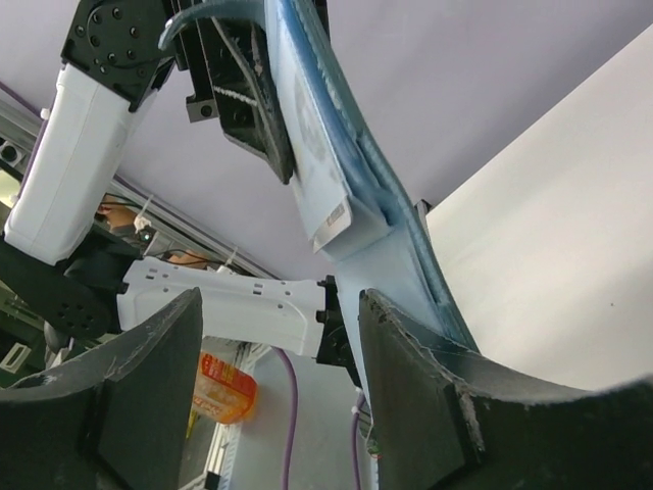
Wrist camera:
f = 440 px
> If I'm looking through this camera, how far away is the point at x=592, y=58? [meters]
0.576 m
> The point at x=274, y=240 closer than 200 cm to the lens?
yes
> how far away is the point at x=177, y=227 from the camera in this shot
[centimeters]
75.2 cm
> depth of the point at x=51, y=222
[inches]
13.5 in
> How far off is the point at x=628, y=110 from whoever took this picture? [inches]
18.6 in
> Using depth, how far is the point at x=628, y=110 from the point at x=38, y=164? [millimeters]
550 mm
